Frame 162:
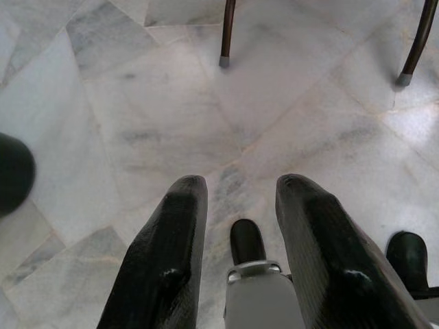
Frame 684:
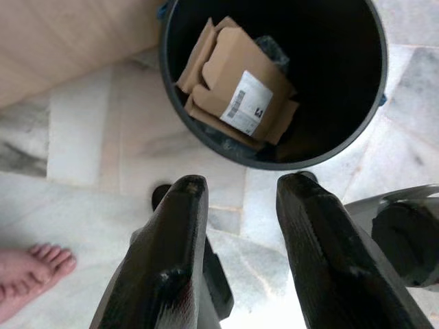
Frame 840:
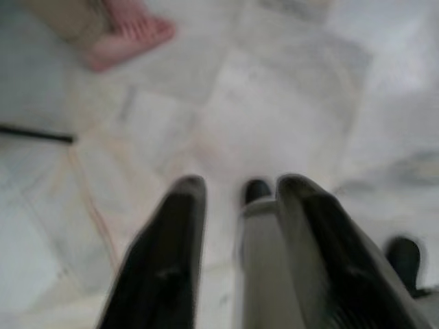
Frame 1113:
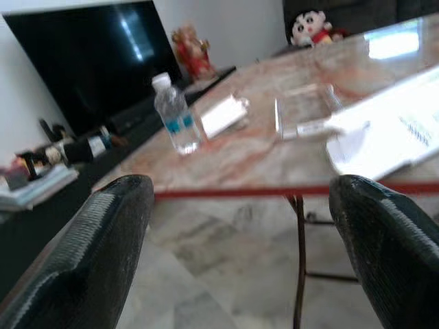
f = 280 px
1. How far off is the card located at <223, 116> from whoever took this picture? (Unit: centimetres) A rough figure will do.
57
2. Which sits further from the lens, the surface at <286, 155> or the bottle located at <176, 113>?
bottle located at <176, 113>
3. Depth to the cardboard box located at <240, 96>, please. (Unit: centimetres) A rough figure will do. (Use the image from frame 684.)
48
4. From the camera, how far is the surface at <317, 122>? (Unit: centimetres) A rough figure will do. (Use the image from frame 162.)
65
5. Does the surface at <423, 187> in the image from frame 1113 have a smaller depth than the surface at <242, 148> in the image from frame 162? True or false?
True.
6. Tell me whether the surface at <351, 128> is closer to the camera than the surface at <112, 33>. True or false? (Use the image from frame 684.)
True.
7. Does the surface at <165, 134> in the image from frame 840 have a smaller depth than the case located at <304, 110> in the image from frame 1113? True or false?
False.
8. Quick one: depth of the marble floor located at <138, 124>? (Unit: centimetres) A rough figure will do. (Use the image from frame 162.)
72
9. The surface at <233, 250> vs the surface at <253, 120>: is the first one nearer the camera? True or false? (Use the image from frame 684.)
False.
